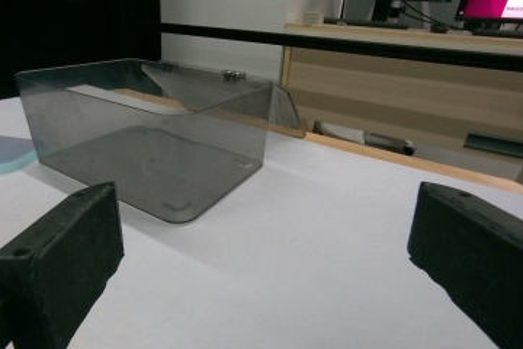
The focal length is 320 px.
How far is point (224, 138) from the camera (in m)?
0.28
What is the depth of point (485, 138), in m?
1.20
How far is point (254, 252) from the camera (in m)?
0.25
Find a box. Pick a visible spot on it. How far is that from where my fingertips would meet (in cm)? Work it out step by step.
Where the fingertips would meet: at (261, 192), depth: about 11.2 cm
Box: at (150, 125), depth: about 23.9 cm
Forward = object depth - fingertip depth = 23.9 - 11.2 = 12.7 cm
Right of the fingertips: about -7.4 cm
Down from the fingertips: about -4.3 cm
Distance = sqrt(forward^2 + right^2 + down^2) = sqrt(12.7^2 + (-7.4)^2 + (-4.3)^2) = 15.3 cm
